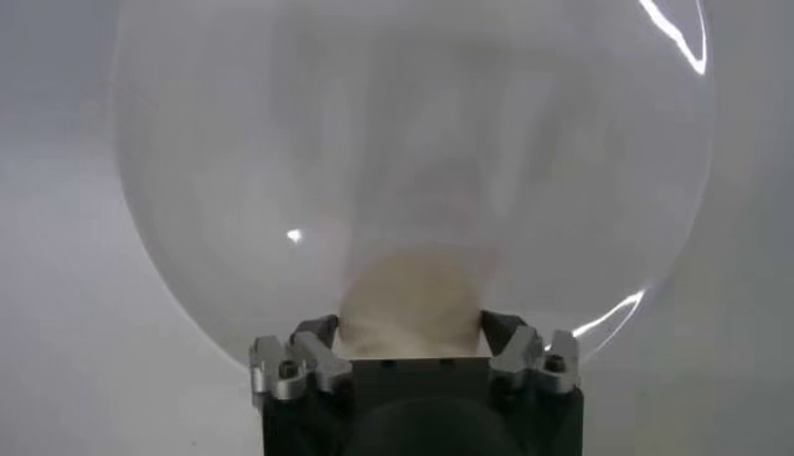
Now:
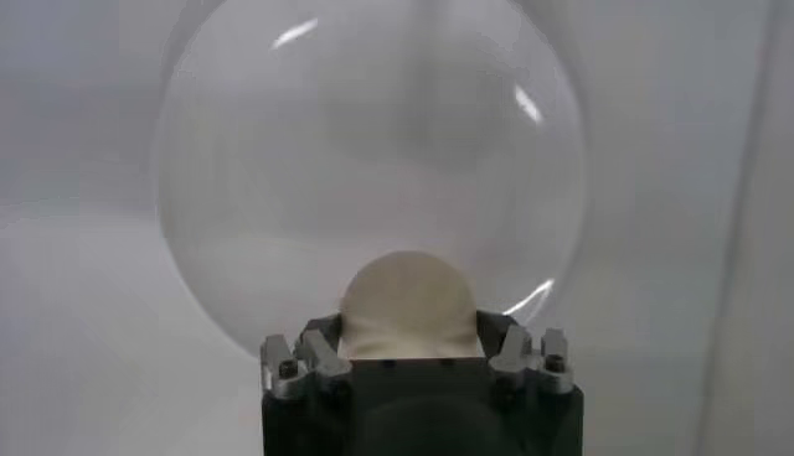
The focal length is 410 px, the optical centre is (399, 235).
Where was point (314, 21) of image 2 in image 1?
out of view
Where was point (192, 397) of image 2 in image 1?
[160, 414]
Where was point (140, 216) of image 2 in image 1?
[94, 172]
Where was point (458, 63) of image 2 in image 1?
out of view
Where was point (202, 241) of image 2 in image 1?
[175, 210]
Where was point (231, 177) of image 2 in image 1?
[216, 124]
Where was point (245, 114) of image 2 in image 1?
[237, 36]
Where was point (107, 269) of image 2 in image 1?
[49, 241]
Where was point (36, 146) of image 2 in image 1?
out of view
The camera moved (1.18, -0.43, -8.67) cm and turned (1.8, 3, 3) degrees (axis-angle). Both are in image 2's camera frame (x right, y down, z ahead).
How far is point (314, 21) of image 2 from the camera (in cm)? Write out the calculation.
Same point in image 1: out of view, so can't triangulate
Estimated depth ≈ 29.0 cm
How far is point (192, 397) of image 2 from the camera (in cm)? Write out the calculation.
Same point in image 1: (160, 414)
Lens distortion: small
Corrected for the turn = (160, 414) rotated by (-1.8, -3, -3) degrees = (137, 449)
Disparity in x = 137 - 192 = -55 px
Pixels from centre = 137 - 399 = -262 px
Depth = (focal length · move right - pixels from centre · move ahead) / disparity = (410 · 1.18 - (-262) · (-8.67)) / (-55) = (483.8 - 2271.54) / (-55) = -1787.74 / (-55) = 32.5 cm
